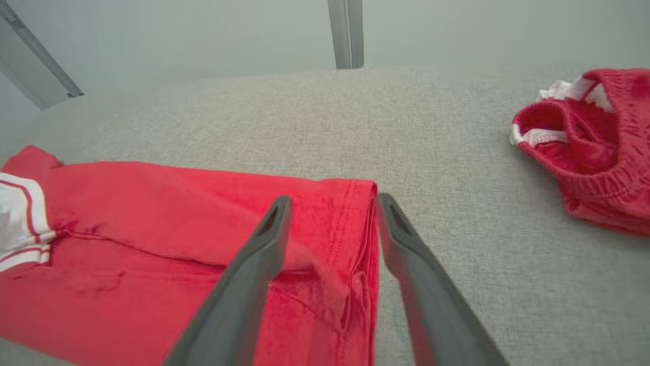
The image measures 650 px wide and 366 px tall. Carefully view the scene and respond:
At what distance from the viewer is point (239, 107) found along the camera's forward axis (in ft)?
1.05

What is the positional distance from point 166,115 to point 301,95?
7.43 inches

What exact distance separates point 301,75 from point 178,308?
12.94 inches

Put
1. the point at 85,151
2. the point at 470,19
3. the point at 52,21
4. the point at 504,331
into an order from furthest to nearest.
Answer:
the point at 52,21
the point at 470,19
the point at 85,151
the point at 504,331

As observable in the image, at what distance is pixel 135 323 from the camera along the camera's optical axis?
0.16m

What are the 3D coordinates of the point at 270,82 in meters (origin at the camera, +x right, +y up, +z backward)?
(-0.080, 0.146, -0.373)

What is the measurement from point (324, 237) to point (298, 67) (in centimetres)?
61.2

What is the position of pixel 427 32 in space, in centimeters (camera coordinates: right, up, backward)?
(23.3, 33.3, -55.8)

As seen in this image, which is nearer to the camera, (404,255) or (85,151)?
(404,255)

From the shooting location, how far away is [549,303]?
0.14 meters

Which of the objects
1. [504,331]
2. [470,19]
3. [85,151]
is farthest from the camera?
[470,19]

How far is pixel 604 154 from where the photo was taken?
15.0 cm

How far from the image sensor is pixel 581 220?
160 mm

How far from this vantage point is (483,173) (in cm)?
19.6

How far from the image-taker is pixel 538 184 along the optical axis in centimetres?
18.3

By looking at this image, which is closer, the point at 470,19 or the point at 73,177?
the point at 73,177

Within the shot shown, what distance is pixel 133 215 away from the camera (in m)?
0.21

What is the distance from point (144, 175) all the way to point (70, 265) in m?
0.09

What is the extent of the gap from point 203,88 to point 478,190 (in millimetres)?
396

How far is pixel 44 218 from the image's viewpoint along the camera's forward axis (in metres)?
0.21

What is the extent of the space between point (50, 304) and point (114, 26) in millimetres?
828

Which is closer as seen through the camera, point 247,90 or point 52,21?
point 247,90

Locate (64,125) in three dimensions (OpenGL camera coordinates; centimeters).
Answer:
(-41.5, 8.8, -38.3)
